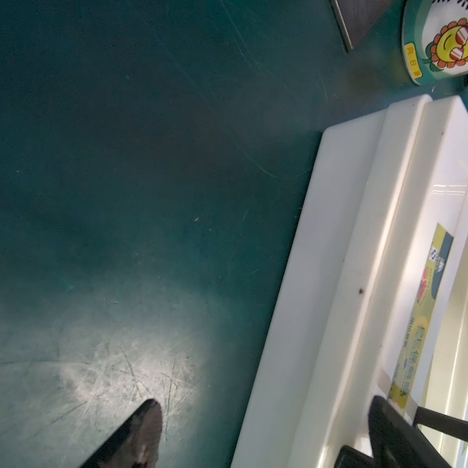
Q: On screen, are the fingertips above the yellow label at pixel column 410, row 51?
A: No.
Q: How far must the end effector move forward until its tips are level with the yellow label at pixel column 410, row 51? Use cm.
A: About 22.3 cm.
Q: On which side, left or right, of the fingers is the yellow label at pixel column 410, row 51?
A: From what I can see, right.
